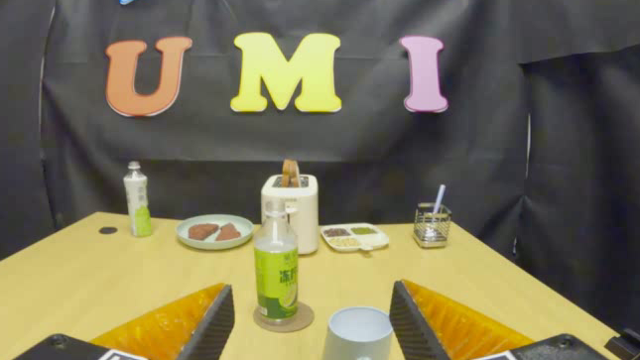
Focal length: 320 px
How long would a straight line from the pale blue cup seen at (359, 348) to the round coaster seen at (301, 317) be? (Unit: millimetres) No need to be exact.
Around 185 mm.
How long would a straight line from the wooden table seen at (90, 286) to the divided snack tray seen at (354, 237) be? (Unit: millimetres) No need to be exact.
Around 615 mm.
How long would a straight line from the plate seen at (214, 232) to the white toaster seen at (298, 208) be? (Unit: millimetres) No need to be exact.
Around 288 mm.
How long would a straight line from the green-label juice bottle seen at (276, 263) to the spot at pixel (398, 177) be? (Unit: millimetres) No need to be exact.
Around 707 mm.
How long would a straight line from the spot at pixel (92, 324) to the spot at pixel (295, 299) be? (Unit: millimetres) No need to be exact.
Around 314 mm.
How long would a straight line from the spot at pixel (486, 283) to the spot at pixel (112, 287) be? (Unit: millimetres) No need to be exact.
Around 709 mm.
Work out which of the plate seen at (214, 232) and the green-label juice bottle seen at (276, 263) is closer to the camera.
The closer one is the green-label juice bottle.
